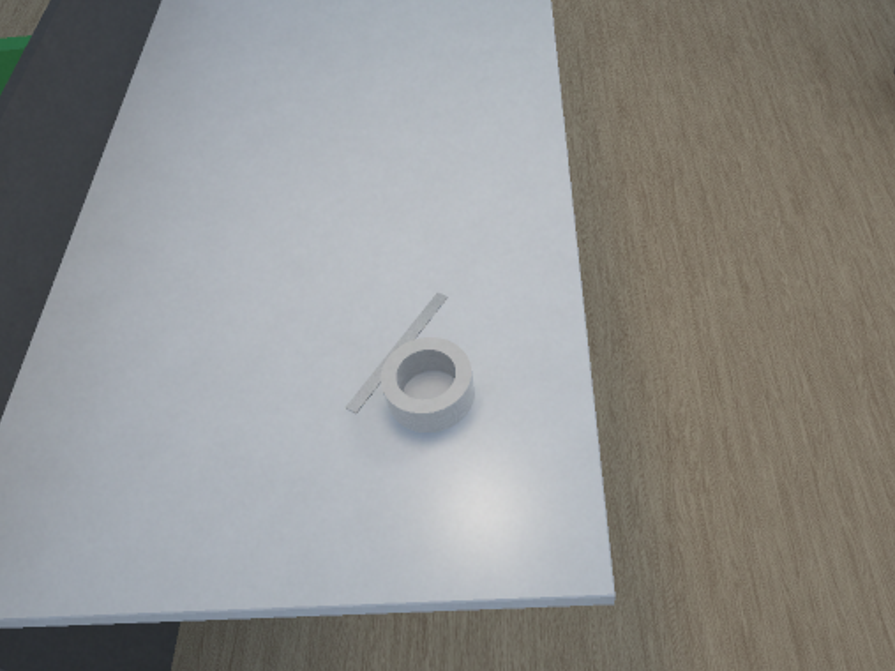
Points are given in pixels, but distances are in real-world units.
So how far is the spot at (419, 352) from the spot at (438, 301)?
12.6 cm
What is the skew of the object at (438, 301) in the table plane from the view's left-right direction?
57°
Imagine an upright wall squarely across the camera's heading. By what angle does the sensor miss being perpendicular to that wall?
38°
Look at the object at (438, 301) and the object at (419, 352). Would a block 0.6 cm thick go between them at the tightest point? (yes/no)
yes
